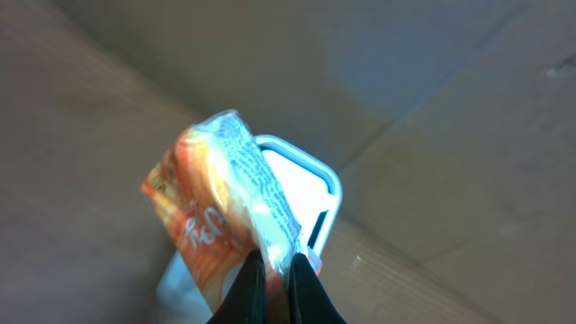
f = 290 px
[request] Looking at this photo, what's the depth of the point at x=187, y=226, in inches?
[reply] 4.0 in
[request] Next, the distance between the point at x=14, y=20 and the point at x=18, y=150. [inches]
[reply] 6.2 in
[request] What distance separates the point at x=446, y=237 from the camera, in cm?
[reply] 30.4 cm
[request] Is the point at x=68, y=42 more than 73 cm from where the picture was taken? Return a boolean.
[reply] False
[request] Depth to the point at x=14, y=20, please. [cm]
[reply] 28.8 cm
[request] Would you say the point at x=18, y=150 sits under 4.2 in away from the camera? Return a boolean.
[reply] False
